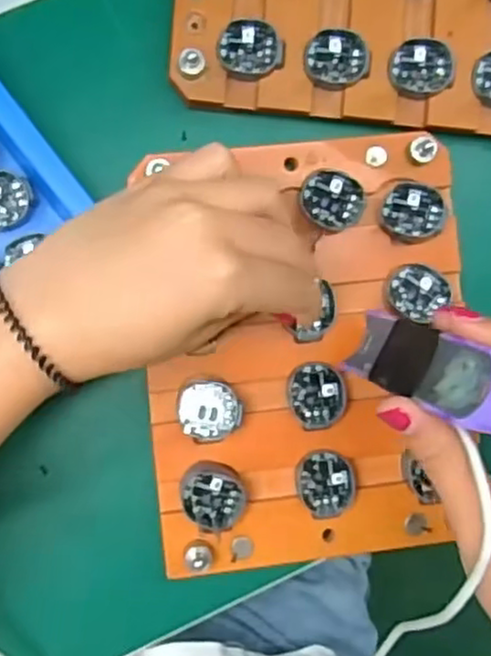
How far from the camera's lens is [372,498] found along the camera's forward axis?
0.326m

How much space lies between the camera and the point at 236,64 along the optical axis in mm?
309

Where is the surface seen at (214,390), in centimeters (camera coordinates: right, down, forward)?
(-1.4, 2.8, 31.2)

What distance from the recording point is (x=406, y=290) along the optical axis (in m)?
0.320

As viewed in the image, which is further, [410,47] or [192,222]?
[410,47]

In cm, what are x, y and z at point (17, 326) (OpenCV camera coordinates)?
(-7.8, -0.1, 23.6)

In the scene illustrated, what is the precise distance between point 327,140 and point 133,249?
0.134 metres

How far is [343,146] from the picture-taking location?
1.052ft

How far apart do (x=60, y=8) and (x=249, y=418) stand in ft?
0.688

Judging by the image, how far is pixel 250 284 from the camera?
0.799 feet

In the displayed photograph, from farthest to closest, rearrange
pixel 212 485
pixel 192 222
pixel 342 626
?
pixel 342 626 → pixel 212 485 → pixel 192 222

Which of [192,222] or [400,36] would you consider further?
[400,36]

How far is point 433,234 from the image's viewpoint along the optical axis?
315mm

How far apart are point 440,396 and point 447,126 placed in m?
0.148

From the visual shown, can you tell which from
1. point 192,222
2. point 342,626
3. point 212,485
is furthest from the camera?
point 342,626

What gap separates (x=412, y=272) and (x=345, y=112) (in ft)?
0.264

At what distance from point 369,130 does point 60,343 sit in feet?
0.584

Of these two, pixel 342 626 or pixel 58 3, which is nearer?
pixel 58 3

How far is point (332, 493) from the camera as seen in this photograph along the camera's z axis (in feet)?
1.052

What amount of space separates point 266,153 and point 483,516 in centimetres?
17.9

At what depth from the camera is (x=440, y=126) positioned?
1.062ft

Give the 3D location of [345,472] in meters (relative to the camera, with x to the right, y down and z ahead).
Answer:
(0.045, 0.066, 0.321)

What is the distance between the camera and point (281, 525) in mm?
321
